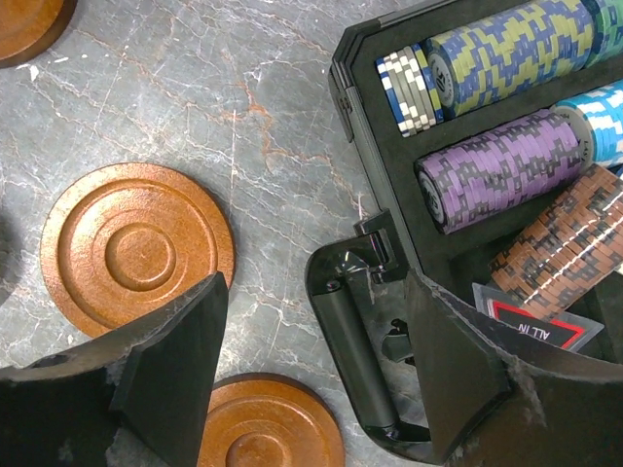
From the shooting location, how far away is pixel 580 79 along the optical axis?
204 millimetres

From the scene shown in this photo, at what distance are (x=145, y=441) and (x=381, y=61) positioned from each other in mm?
179

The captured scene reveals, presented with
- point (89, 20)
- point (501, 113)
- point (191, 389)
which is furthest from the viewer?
point (89, 20)

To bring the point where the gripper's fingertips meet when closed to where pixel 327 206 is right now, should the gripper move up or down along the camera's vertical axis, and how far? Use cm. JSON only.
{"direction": "up", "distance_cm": 3.4}

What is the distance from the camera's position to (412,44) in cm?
20.1

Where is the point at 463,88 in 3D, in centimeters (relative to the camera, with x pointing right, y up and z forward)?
(6.9, 6.6, 18.9)

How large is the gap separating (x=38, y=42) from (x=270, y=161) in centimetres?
14.5

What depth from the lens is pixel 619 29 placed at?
19.0cm

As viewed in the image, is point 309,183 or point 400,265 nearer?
point 400,265

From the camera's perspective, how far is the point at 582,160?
0.197m

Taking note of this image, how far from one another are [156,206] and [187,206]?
1.8cm

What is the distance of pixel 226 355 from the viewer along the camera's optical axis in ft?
0.862

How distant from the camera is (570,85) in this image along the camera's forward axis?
20.4cm

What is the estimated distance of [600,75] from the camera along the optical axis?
0.204m

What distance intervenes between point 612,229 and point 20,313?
1.042 ft

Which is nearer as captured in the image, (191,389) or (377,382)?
(191,389)

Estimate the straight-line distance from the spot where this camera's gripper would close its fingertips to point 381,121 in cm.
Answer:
9.6

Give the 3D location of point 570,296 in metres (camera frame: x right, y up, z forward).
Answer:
(0.117, -0.028, 0.186)

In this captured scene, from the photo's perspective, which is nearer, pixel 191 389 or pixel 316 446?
pixel 191 389

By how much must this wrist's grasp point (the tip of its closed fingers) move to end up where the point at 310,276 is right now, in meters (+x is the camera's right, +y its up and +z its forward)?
(-0.002, -0.008, 0.094)

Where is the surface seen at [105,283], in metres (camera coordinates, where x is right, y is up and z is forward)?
(-0.120, -0.029, 0.247)

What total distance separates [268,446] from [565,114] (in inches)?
9.85

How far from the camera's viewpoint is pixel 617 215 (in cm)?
17.1

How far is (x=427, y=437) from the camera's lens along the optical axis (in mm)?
237

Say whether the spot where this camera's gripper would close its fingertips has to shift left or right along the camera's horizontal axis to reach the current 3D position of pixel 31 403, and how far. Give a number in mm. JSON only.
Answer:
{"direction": "left", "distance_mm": 34}

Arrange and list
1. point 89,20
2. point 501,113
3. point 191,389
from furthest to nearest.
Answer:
point 89,20 > point 501,113 > point 191,389

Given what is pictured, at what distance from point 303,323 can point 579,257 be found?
0.154 meters
